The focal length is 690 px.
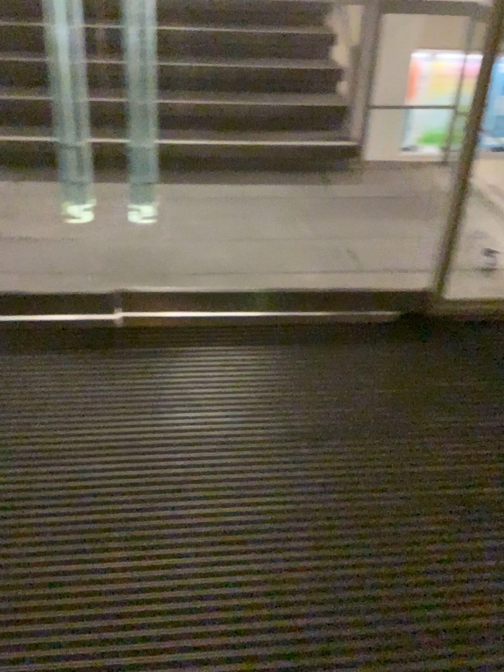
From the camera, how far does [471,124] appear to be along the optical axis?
248cm

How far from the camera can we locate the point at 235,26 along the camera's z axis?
15.4ft

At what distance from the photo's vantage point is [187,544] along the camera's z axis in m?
1.74

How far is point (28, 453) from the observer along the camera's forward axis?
199 centimetres

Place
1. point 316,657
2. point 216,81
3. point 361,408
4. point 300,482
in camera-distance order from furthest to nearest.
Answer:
point 216,81, point 361,408, point 300,482, point 316,657

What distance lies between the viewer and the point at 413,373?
246 cm

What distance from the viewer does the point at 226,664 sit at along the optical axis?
1473 millimetres

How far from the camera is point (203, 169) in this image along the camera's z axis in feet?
13.7

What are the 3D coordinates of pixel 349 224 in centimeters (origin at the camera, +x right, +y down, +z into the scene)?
(50, -58, 358)

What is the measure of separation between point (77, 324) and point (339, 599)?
142cm

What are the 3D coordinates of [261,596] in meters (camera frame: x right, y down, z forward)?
(0.02, 0.61, 1.63)

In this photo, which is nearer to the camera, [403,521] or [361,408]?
[403,521]

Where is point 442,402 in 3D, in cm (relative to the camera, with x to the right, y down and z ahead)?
(63, 22, 232)

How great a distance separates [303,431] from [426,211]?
206cm

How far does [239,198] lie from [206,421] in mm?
1975

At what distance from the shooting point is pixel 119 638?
151 cm

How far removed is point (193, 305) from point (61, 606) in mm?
1389

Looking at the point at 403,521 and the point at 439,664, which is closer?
the point at 439,664

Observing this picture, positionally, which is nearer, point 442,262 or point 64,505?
point 64,505

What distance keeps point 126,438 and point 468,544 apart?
1.01 metres

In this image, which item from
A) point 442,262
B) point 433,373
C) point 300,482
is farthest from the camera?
point 442,262

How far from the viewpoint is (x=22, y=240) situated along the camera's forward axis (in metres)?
3.22

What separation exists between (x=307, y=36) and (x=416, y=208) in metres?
1.71
